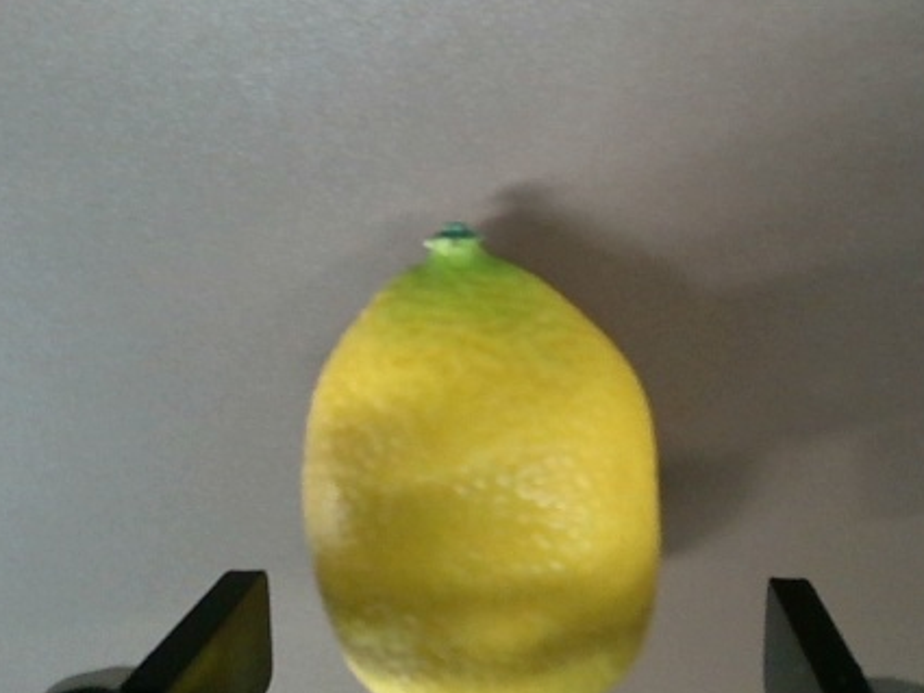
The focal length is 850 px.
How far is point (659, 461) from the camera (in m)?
0.185
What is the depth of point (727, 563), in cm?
19.5
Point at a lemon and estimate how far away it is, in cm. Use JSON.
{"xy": [481, 452], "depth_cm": 12.9}
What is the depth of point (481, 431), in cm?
13.0
